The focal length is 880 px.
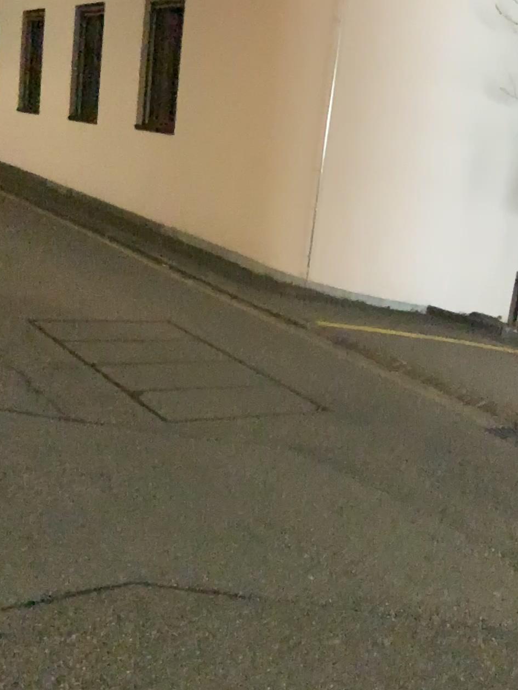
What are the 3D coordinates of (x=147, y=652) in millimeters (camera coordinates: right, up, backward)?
(-348, -961, -2756)

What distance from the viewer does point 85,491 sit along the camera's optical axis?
3816mm

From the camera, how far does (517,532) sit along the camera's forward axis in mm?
4126

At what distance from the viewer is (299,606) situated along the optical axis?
3150mm

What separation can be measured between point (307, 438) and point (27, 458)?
159cm

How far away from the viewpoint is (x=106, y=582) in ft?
10.3

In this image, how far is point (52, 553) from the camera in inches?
129

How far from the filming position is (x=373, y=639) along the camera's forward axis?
3.01 m

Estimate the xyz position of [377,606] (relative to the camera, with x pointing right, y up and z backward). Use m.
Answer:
(0.44, -0.98, -3.23)

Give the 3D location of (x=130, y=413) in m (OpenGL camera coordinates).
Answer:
(-0.70, -0.38, -4.86)

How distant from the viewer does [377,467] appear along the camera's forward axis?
185 inches

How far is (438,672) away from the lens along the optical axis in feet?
9.41

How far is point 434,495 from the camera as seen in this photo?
14.5 ft
